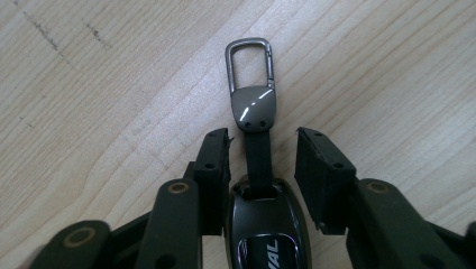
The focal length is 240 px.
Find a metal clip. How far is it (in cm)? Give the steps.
Location: (253, 98)
Endpoints: (246, 38), (257, 132)
Size in pixels = √((257 − 246)² + (132 − 38)²) = 95 px
Actual size ≈ 4.3 cm
Depth = focal length × actual size / size in pixels = 240 × 4.3 / 95 = 10.9 cm
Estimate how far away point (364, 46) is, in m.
0.111
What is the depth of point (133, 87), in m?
0.123
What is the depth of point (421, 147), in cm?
11.8
